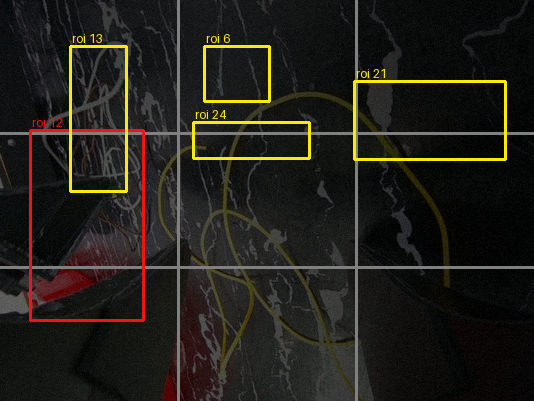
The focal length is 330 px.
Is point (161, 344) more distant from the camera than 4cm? yes
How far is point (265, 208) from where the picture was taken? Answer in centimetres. 19.1
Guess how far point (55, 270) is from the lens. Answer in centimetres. 21.8
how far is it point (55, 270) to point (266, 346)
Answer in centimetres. 15.3
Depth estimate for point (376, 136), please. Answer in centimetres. 13.3
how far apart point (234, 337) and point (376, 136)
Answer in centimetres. 19.6
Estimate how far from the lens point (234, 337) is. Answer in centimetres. 25.8
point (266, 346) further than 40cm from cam no
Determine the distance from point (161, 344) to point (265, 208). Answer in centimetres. 9.9
